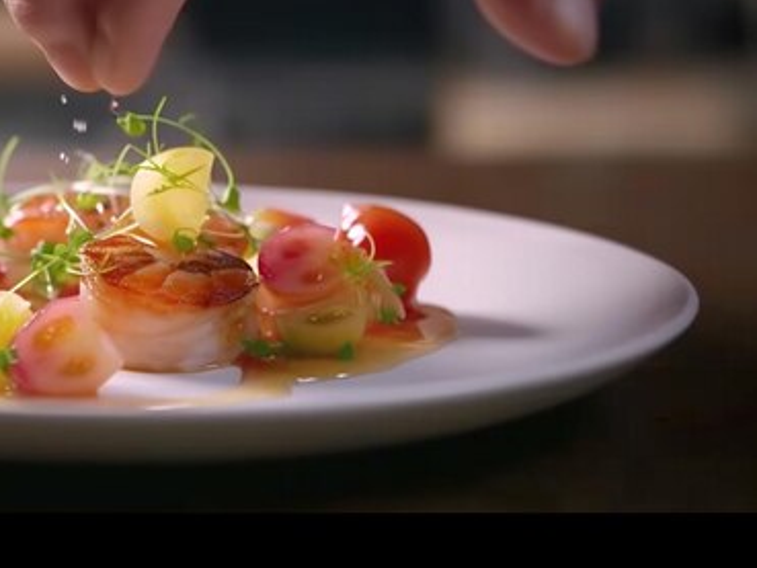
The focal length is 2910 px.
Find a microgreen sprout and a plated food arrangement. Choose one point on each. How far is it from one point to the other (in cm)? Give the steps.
Microgreen sprout: pixel (154, 148), depth ≈ 69.0 cm
Plated food arrangement: pixel (115, 281), depth ≈ 62.8 cm
Gap across the image ≈ 3.1 cm
Depth gap = 69.0 - 62.8 = 6.2 cm
Distance = sqrt(gap across the image^2 + depth gap^2) = sqrt(3.1^2 + 6.2^2) = 6.9 cm
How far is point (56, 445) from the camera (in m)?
0.512
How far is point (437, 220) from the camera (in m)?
0.757
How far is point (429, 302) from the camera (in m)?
0.691
